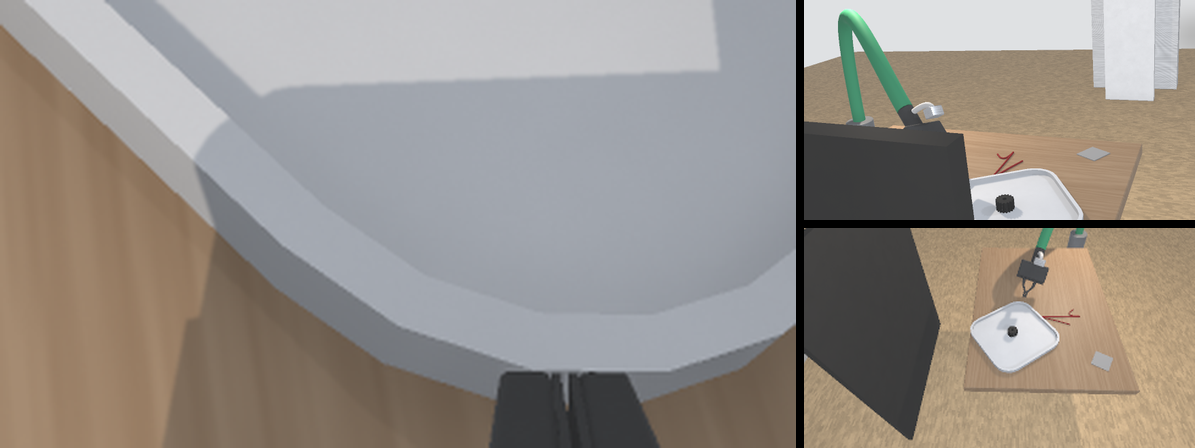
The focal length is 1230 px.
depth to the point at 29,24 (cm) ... 16.9
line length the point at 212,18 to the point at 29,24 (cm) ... 2.5
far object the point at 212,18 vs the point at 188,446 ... point at 212,18
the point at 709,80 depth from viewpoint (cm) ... 18.9
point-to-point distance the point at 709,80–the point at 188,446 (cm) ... 9.6
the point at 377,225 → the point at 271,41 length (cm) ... 3.3
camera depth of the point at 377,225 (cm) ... 17.0
